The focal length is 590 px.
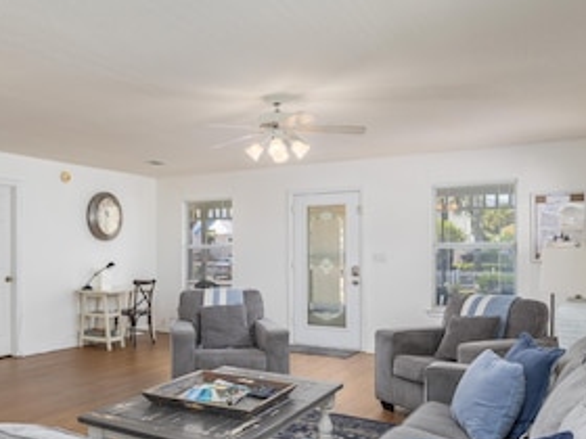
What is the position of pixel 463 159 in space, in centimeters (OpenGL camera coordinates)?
(169, 59, -654)

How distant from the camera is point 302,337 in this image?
281 inches

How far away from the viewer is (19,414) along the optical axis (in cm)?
381

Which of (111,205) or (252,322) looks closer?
(252,322)

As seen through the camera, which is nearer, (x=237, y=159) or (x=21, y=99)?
(x=21, y=99)

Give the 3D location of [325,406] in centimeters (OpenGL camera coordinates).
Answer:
(16, -101, -316)

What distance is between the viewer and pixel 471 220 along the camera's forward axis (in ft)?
21.6

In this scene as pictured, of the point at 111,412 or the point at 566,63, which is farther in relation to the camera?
the point at 566,63

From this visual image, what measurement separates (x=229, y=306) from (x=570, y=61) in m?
2.97

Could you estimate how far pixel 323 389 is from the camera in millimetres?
3185

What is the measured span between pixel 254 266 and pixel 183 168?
1515 millimetres

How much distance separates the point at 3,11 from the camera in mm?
2476

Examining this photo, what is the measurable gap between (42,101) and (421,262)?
14.1ft

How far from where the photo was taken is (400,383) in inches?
164

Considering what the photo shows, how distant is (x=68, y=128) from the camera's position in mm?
4739

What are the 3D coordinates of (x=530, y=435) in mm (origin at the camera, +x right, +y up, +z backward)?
(835, -791, -2248)

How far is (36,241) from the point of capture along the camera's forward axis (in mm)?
6150

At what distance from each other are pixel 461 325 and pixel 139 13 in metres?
3.11

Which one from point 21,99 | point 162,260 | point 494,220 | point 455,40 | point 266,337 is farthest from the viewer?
point 162,260

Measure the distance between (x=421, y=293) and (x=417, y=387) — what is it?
261 cm

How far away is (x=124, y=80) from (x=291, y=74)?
1.01 metres

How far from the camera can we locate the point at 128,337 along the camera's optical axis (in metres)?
7.19

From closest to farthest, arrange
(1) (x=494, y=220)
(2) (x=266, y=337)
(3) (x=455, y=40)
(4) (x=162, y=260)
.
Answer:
(3) (x=455, y=40), (2) (x=266, y=337), (1) (x=494, y=220), (4) (x=162, y=260)
